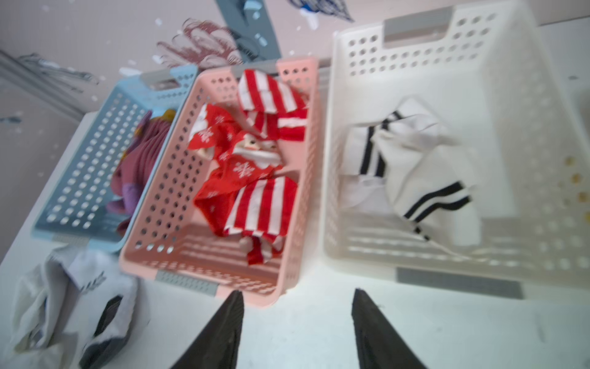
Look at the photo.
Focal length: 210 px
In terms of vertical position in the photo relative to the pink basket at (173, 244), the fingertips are further down.
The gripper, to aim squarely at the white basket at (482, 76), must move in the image up.
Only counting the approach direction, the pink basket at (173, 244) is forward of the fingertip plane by 17.2 centimetres.
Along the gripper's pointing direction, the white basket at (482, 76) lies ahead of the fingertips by 25.9 centimetres.
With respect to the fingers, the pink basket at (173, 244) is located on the left.
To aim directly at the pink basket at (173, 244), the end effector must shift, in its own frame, down.
